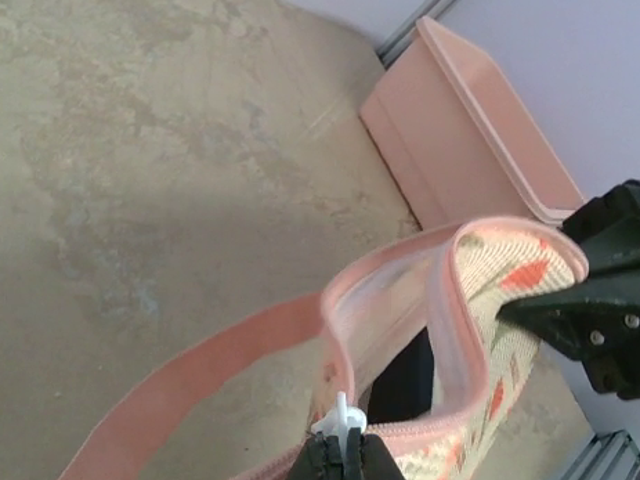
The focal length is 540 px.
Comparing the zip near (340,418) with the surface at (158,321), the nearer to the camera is the zip near (340,418).
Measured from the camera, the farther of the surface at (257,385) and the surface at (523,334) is the surface at (257,385).
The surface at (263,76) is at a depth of 25 inches.
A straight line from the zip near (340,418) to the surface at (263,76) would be 23 inches long.
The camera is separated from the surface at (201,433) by 13 inches.
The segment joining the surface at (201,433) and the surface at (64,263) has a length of 5 inches.
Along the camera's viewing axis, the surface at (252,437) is 14 inches out.
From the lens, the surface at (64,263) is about 13 inches away.
